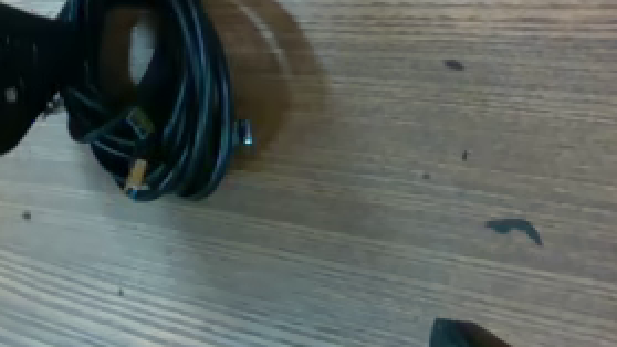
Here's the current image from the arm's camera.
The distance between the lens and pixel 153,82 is 313 mm.
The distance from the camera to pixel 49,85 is 289 mm.
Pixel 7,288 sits 395 mm from the camera.
